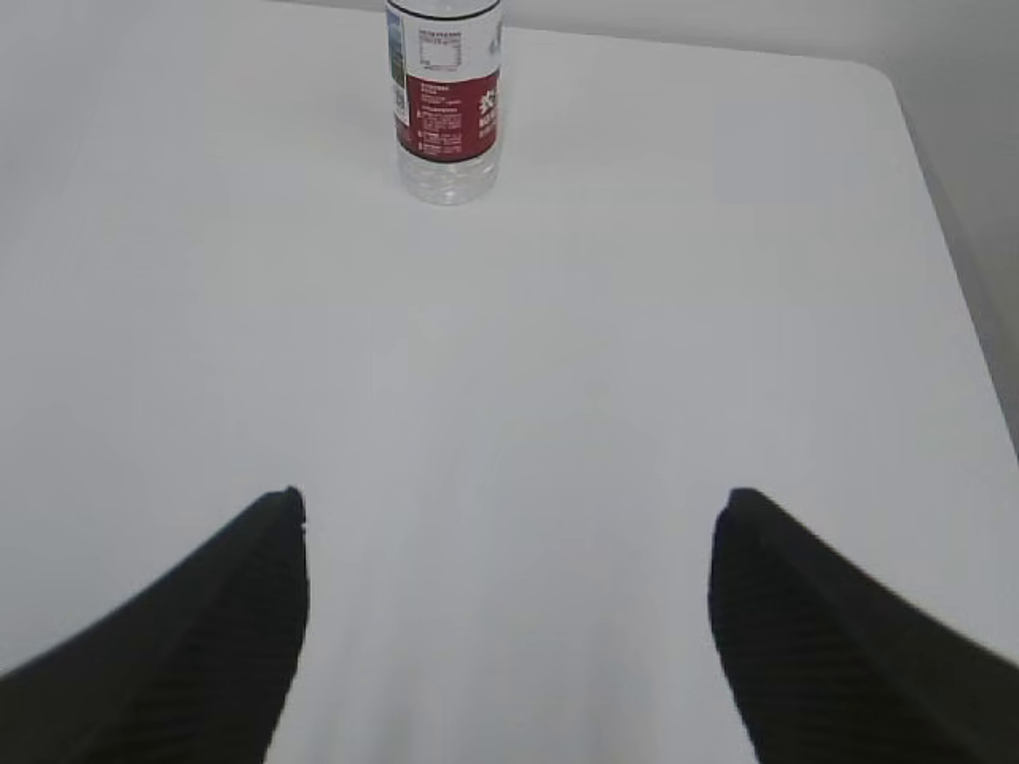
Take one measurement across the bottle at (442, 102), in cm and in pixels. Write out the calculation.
Physical size ≈ 5.9 cm
Edges: (395, 102), (497, 102)
Size in pixels = 497 - 395 = 102 px
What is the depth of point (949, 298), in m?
0.468
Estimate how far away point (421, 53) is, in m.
0.416
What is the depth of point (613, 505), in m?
0.370
